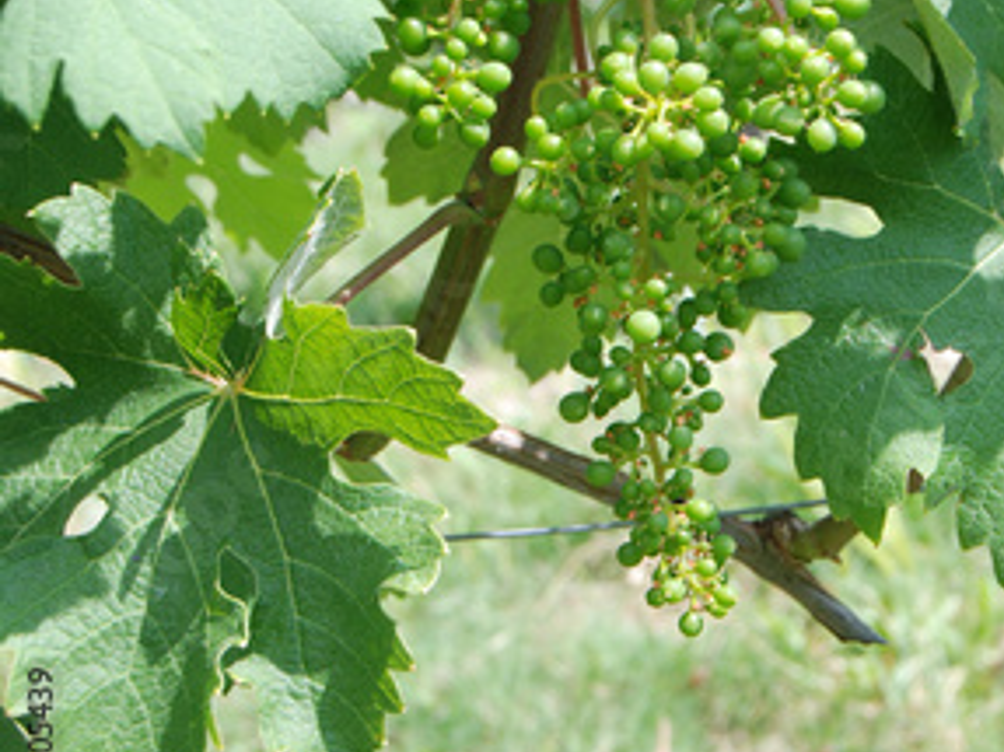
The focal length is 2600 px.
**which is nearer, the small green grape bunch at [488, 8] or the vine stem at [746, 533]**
The small green grape bunch

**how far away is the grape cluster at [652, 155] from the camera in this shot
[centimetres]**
About 48.3cm

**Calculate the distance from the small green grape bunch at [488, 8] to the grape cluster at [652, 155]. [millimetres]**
About 42mm

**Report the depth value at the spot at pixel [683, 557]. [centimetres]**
About 50.3cm

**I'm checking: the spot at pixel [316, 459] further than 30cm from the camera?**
Yes

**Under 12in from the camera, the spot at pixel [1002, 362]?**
No

